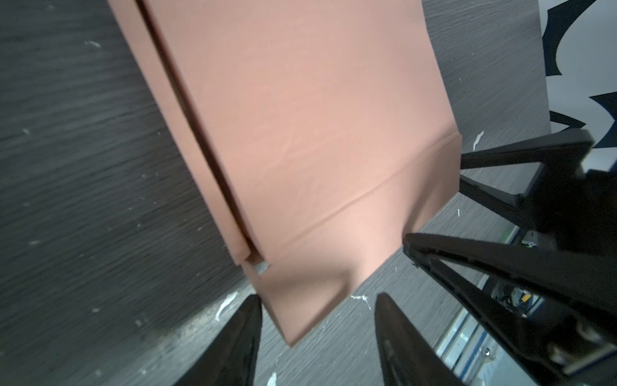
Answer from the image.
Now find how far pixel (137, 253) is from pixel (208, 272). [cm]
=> 3.2 cm
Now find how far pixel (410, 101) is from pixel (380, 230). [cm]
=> 6.9 cm
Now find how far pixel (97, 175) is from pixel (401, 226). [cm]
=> 14.7 cm
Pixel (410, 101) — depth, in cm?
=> 12.1 cm
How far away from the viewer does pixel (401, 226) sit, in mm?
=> 122 mm
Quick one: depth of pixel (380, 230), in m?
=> 0.113 m
